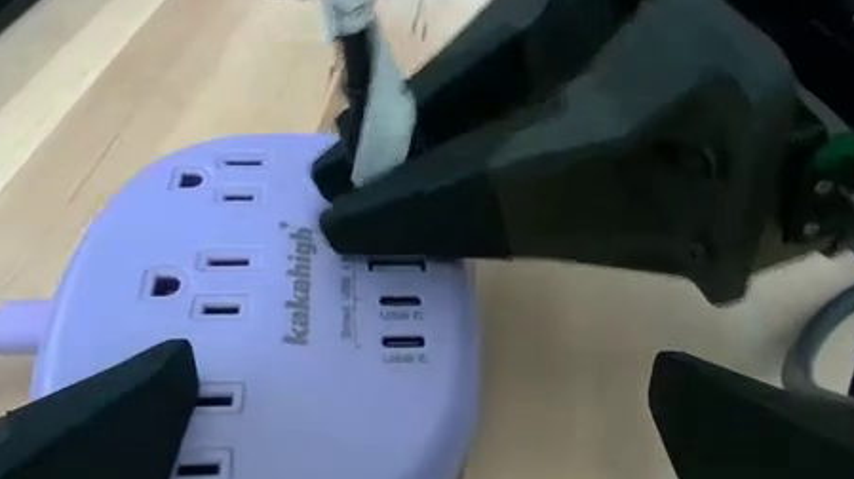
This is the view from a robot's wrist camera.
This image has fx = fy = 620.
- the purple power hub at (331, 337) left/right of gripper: left
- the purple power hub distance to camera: 11.8 cm
